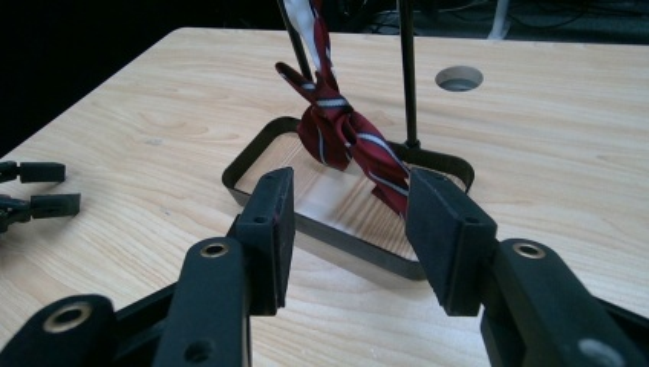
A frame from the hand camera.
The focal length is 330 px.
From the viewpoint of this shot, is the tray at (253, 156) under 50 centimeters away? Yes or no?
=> Yes.
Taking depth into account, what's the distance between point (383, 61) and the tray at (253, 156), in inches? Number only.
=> 8.3
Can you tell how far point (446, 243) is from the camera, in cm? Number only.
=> 7.9
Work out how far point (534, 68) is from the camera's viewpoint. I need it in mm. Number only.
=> 350
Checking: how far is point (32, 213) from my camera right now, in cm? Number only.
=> 32.2
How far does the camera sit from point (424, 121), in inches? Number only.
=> 13.2
